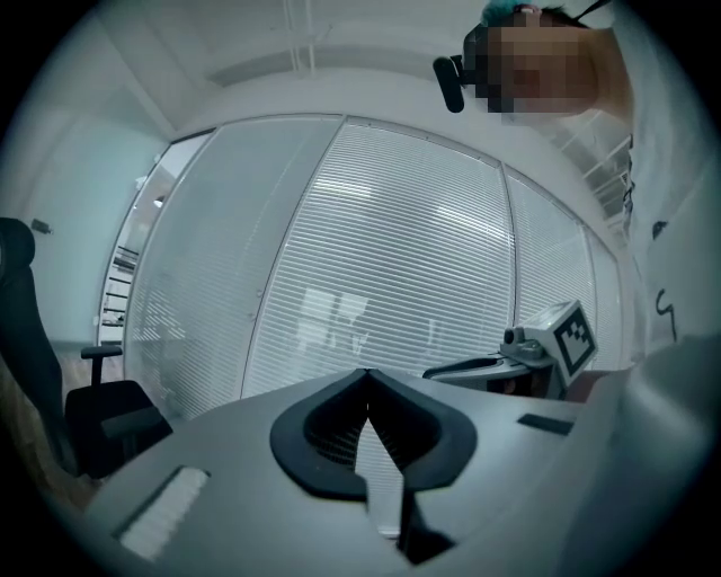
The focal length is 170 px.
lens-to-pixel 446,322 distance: 64.2 cm.
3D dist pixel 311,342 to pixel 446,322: 54.2 cm.
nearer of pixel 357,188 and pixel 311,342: Pixel 311,342.
